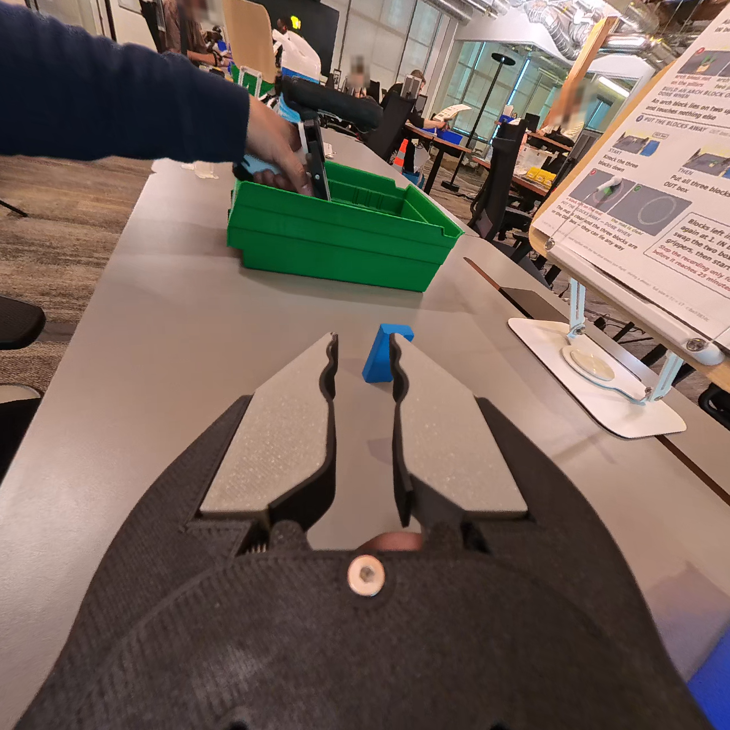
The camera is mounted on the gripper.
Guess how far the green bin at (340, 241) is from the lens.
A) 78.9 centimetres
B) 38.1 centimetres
B

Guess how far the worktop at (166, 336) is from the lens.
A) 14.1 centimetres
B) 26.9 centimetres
B

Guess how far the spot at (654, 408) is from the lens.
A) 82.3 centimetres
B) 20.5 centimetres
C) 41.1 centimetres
C

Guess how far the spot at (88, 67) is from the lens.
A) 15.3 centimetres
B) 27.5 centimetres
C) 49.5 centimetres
B

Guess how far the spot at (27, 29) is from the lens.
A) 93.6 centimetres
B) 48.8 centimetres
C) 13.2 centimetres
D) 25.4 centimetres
D

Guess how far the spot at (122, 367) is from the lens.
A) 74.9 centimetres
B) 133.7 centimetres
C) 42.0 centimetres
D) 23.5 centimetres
D

